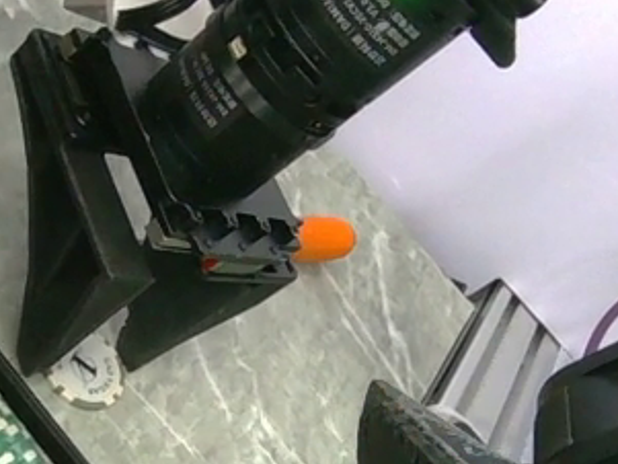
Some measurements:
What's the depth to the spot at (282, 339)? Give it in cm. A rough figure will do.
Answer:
47
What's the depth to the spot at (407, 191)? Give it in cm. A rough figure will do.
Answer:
70
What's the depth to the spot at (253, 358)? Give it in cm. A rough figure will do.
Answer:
45
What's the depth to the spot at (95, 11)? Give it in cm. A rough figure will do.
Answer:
37
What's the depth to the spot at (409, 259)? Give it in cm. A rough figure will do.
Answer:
62
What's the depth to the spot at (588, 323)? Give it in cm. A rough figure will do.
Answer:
69
